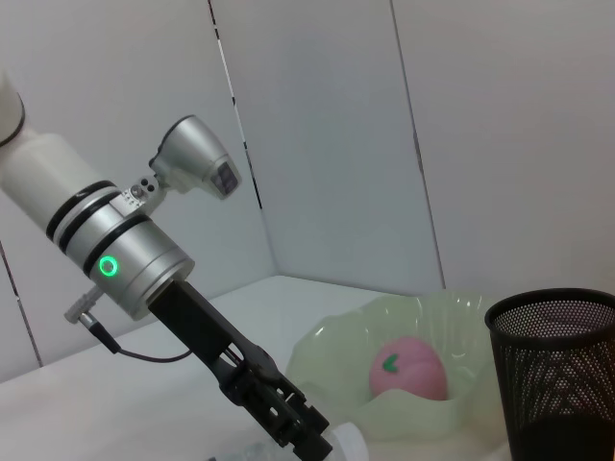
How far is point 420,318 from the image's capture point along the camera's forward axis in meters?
0.58

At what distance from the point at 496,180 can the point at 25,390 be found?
2.066 ft

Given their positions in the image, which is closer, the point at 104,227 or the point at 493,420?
the point at 104,227

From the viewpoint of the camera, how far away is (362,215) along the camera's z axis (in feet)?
2.56

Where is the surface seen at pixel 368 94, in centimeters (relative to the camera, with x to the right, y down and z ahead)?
(6.6, -16.5, 69.9)

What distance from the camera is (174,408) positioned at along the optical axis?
0.60m

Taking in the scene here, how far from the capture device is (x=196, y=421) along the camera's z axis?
563mm

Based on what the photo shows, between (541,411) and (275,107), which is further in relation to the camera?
(275,107)

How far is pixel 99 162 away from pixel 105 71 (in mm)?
133

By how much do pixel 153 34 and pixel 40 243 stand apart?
0.35 m

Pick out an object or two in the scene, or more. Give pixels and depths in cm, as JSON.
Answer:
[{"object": "plate", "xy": [327, 360], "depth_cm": 54.2}, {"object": "pen holder", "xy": [562, 376], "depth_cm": 33.4}]

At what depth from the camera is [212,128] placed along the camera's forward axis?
94.7 centimetres

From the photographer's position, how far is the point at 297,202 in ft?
2.95

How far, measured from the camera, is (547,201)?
55.1 centimetres

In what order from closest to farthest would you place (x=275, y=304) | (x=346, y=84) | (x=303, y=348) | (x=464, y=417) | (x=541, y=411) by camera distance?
(x=541, y=411)
(x=464, y=417)
(x=303, y=348)
(x=346, y=84)
(x=275, y=304)

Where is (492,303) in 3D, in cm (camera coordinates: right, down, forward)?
(16.8, 6.7, 54.9)

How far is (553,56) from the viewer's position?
0.50 m

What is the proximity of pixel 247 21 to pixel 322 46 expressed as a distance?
0.576 feet
